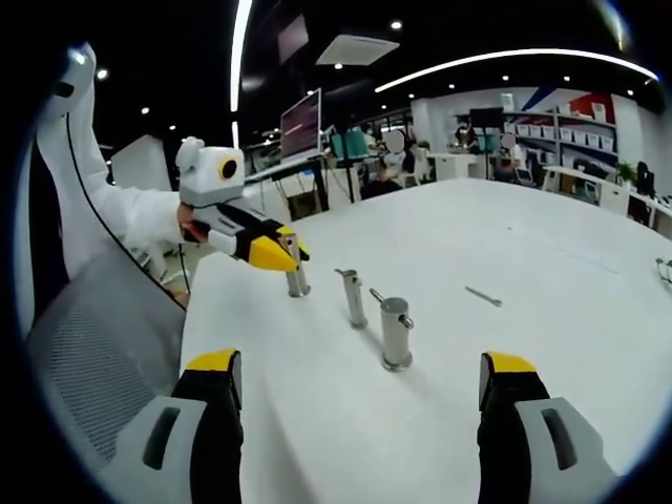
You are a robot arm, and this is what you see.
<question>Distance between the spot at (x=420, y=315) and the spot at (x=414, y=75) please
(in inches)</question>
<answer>~218 in.</answer>
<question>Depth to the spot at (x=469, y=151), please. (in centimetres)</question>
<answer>~383 cm.</answer>
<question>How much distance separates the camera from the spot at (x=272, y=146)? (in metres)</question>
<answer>~4.67 m.</answer>
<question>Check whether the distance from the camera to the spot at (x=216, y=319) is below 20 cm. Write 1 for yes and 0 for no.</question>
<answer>0</answer>
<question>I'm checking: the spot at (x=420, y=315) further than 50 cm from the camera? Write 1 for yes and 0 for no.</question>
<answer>0</answer>
